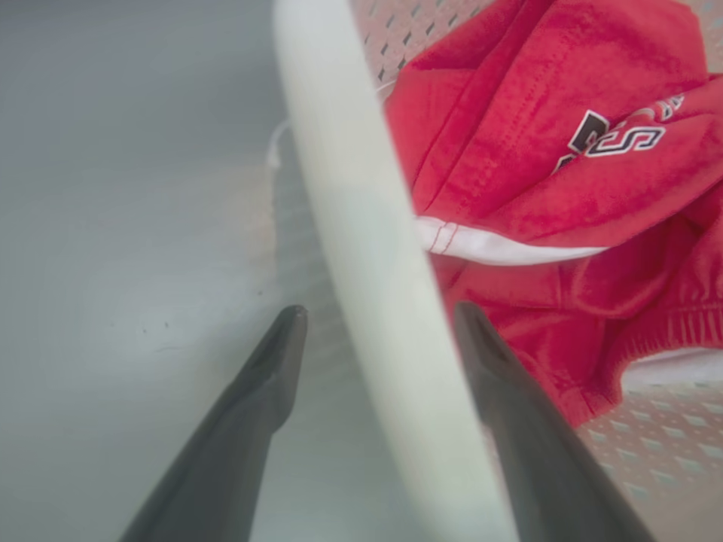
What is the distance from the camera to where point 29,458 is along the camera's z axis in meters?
0.191

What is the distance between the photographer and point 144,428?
199mm

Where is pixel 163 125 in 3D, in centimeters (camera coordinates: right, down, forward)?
(-10.1, -7.5, 19.6)

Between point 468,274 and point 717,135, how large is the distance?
11.5 cm

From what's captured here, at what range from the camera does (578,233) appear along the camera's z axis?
0.142 m

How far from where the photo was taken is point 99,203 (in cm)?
19.3

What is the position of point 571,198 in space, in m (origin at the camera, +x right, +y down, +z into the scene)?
(0.085, -0.030, 0.144)

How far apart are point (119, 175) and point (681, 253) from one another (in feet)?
0.856

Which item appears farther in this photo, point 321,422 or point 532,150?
point 321,422

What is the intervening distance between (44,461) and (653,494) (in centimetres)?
28.2

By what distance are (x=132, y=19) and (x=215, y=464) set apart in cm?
22.5

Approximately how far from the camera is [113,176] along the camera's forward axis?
193mm

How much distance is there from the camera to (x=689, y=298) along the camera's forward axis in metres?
0.127

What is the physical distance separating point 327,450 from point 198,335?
99 mm

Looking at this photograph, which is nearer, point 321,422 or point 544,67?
point 544,67

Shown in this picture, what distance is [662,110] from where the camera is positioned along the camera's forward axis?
0.137 meters

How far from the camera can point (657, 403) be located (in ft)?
0.520

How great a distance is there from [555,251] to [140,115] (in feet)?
0.686

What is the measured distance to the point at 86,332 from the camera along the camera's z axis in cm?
19.4

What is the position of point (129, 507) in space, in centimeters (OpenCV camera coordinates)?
(-12.7, 13.0, 19.8)

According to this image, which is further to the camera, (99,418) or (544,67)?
(99,418)
